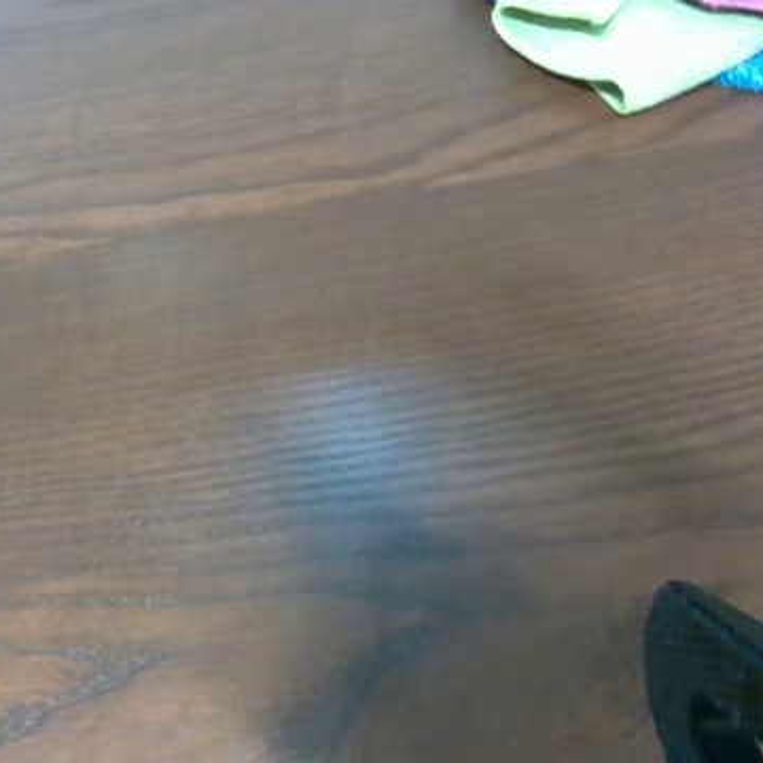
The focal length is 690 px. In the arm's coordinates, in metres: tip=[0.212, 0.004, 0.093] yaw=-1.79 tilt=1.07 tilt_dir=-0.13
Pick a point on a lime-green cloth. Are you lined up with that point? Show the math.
Lime-green cloth: at (645, 49)
Where the gripper would land, going straight down: (376, 746)
Offset right in the picture ≈ 0.135 m
Offset up in the picture ≈ 0.265 m
Picture right, in the arm's axes = (cos(yaw), sin(yaw)) = (cos(-1.79), sin(-1.79)) = (-0.217, -0.976)
Picture up, in the arm's axes = (-sin(yaw), cos(yaw)) = (0.976, -0.217)
Move = offset right × picture right + offset up × picture up = 0.135 × (-0.217, -0.976) + 0.265 × (0.976, -0.217) = (0.229, -0.189) m
Goal = tip + move = (0.212, 0.004) + (0.229, -0.189) = (0.441, -0.185) m
Length of the move = √(0.229² + (-0.189)²) = 0.297 m
Lined up (within 0.02 m)? 0.297 ≥ 0.02, so no
